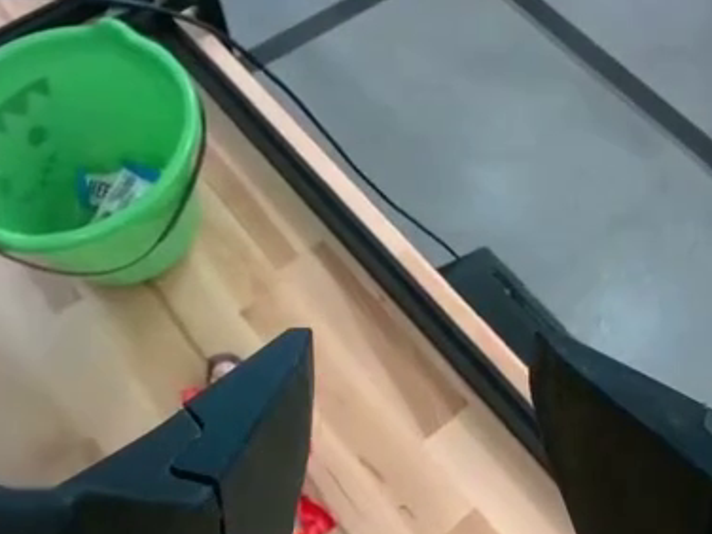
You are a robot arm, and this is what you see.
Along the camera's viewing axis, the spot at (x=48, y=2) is 61 cm out.
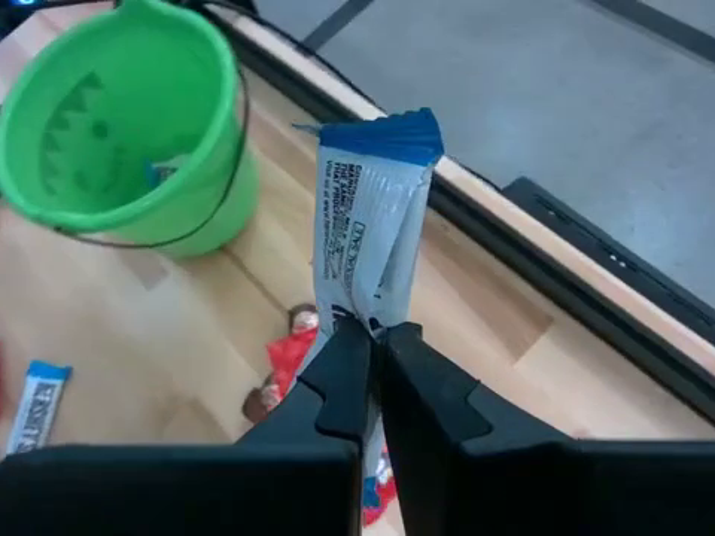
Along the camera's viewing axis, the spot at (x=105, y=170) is 38 cm out.
